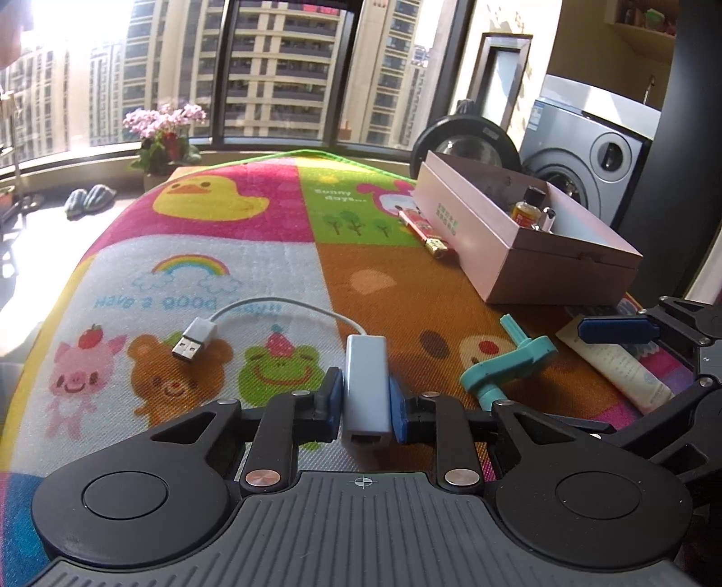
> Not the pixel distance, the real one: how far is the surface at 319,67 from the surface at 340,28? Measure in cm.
28.7
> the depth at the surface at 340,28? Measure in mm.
1494
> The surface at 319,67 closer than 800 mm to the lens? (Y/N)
N
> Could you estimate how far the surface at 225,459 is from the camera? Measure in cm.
7.3
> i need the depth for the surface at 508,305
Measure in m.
0.263
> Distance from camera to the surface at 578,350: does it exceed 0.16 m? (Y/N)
Y
